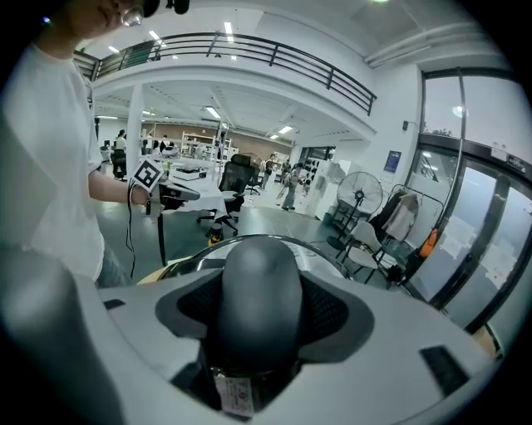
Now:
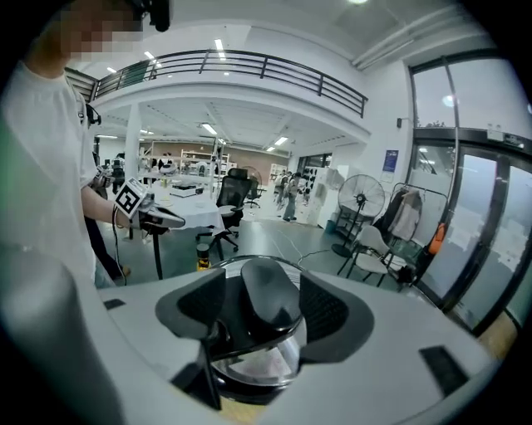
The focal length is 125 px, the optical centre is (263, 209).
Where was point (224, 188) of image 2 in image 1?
[226, 173]
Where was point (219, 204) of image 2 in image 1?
[221, 189]
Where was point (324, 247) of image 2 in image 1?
[320, 238]
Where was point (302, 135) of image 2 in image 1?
[307, 126]
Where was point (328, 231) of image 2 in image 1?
[325, 223]
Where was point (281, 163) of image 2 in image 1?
[283, 151]
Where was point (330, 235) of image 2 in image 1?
[326, 227]
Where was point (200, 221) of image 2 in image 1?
[204, 204]
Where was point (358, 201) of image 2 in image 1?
[357, 197]
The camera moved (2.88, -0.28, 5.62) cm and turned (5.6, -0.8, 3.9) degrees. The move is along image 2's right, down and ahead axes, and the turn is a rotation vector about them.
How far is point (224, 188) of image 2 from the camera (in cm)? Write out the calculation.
Match in image 1: (226, 173)
Lens distortion: small
Corrected for the turn = (226, 173) rotated by (-5.6, 0.8, -3.9) degrees = (227, 188)
Parallax in x = 227 - 224 = 3 px, too small to triangulate
Depth by eye ≈ 193.1 cm
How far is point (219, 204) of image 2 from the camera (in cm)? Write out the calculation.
Match in image 1: (221, 189)
Lens distortion: small
Corrected for the turn = (221, 189) rotated by (-5.6, 0.8, -3.9) degrees = (222, 204)
Parallax in x = 222 - 219 = 3 px, too small to triangulate
Depth by eye ≈ 194.8 cm
